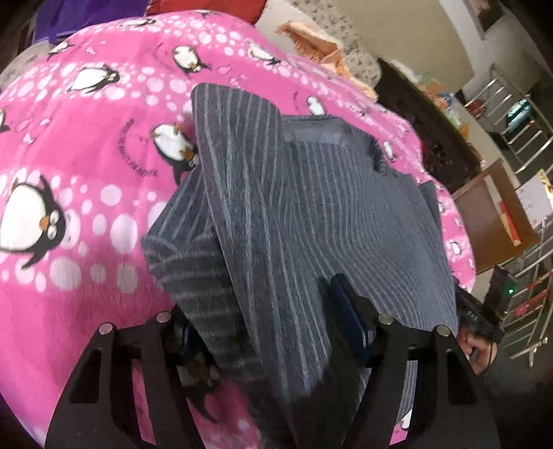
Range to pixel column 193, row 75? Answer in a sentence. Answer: Pixel column 193, row 75 is at a depth of 174 millimetres.
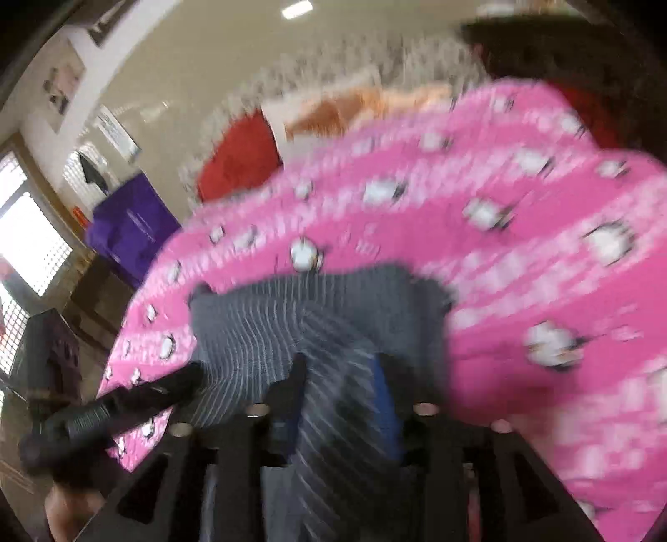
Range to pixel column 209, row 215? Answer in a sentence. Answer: Pixel column 209, row 215 is at a depth of 529 millimetres.
